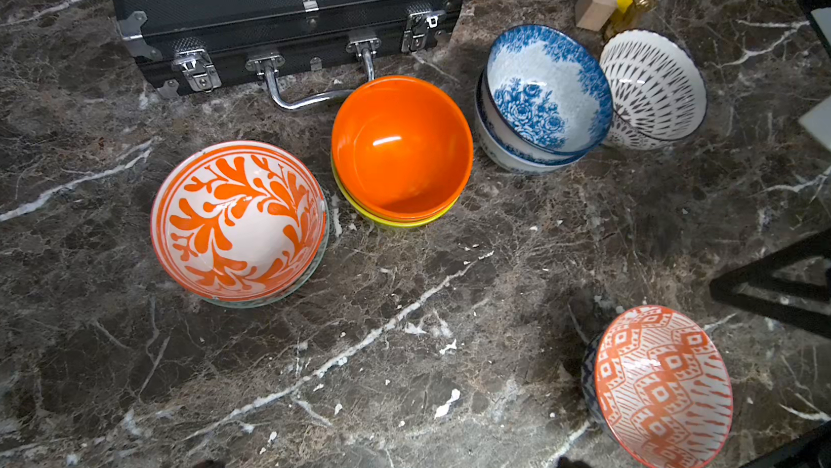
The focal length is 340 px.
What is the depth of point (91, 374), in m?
0.263
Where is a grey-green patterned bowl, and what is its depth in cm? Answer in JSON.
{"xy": [317, 261], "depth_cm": 24.1}
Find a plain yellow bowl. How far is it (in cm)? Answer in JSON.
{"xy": [387, 223], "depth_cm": 26.3}
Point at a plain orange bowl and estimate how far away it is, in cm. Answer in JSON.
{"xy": [402, 146], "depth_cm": 30.0}
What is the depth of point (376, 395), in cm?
28.5
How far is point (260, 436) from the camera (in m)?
0.269
